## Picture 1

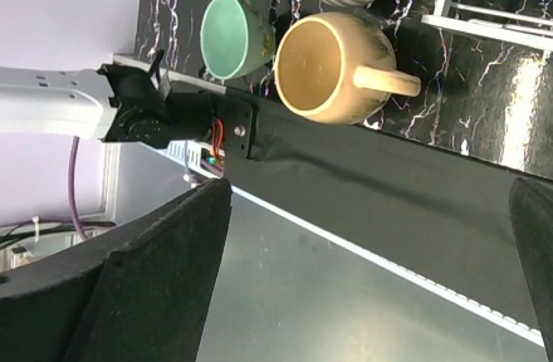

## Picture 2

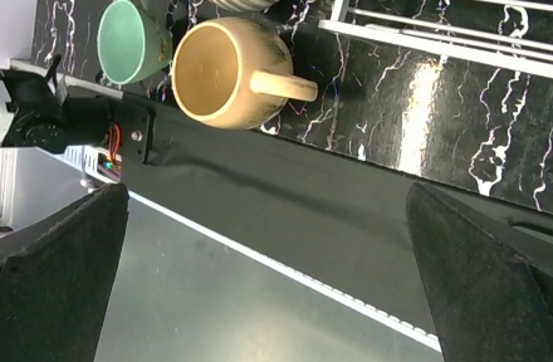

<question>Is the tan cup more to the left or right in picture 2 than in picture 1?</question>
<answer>left</answer>
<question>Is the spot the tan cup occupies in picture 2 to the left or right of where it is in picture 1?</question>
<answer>left</answer>
